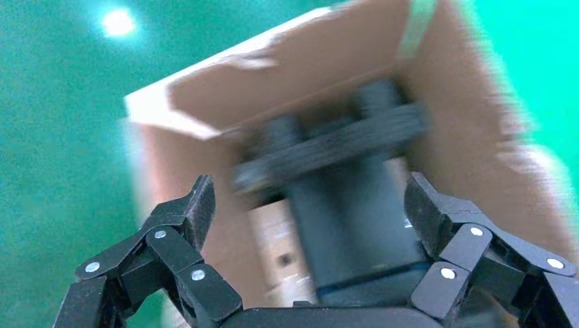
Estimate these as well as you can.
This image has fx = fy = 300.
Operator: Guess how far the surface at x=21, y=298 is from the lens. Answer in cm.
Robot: 45.3 cm
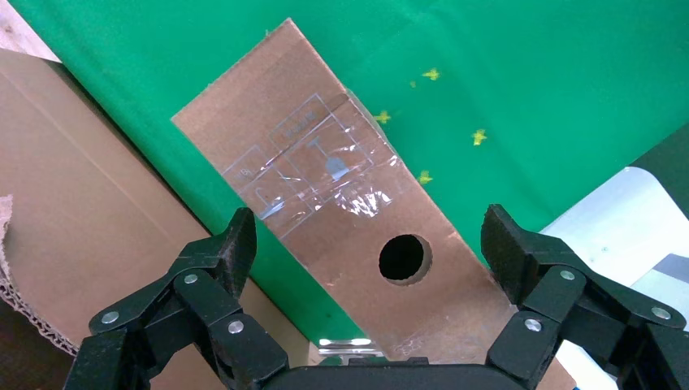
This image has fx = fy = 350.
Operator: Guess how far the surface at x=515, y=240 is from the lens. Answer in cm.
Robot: 12.6 cm
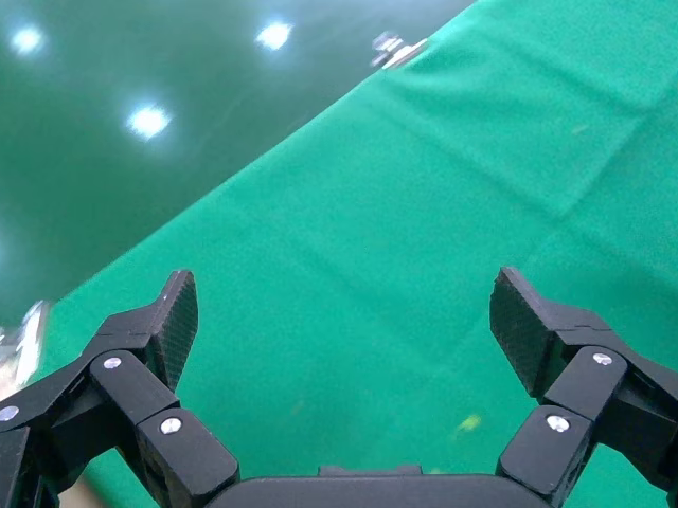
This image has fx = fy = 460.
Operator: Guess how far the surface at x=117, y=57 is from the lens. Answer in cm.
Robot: 57.5 cm
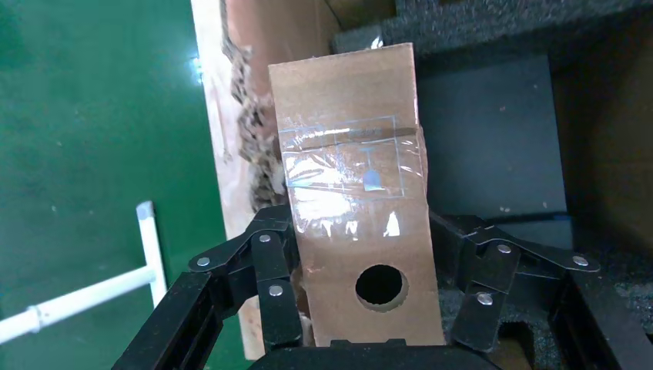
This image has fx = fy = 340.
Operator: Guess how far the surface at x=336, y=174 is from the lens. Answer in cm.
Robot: 13.4 cm
